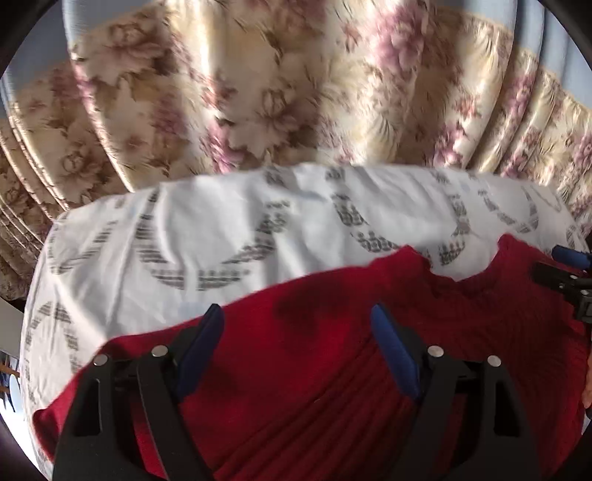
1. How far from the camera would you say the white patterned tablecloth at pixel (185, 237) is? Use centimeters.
roughly 18.1 cm
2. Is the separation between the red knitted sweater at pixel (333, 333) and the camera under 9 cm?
no
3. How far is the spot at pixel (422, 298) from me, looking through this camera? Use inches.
roughly 5.3 in
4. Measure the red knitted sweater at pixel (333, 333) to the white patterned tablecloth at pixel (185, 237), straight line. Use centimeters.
roughly 14.2 cm
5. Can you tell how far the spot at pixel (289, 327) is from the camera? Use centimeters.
roughly 13.1 cm
